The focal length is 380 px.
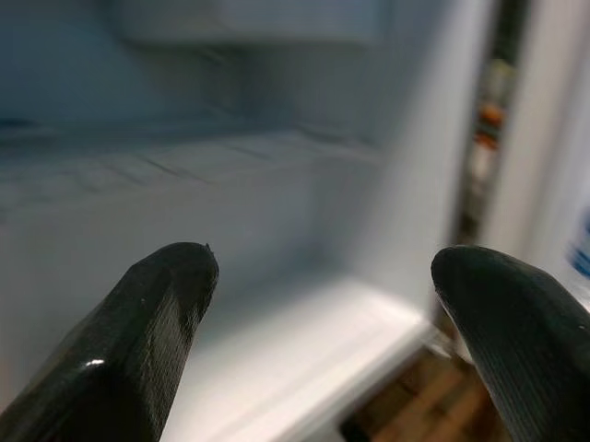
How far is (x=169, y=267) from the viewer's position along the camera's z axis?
7.6 centimetres

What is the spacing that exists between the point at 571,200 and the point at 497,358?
9.49 inches

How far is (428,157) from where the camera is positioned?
35.9 cm

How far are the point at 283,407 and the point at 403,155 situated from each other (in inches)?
10.27

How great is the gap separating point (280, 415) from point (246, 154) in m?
0.24

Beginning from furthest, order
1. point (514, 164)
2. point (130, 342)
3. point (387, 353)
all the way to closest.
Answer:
point (387, 353), point (514, 164), point (130, 342)

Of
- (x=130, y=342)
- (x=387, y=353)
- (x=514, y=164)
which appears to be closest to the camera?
(x=130, y=342)

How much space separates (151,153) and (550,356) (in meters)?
0.36

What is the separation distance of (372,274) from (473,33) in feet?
0.89

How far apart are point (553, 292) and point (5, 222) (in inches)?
11.10

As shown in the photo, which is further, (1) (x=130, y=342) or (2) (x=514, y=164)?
(2) (x=514, y=164)

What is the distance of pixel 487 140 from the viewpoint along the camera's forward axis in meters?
0.30

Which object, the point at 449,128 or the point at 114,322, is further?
the point at 449,128

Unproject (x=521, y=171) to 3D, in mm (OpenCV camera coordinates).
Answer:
(159, -35, 266)

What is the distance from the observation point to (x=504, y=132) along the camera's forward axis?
27.2 centimetres

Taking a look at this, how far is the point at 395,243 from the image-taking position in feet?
1.37

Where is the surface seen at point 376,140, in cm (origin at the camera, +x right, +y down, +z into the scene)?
(8.3, -8.5, 39.8)

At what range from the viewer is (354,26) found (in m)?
0.35

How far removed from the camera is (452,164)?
1.128ft

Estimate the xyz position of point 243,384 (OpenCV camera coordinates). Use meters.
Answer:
(-0.049, 0.147, 0.336)

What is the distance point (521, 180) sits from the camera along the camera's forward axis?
268 mm

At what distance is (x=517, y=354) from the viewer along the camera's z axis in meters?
0.07
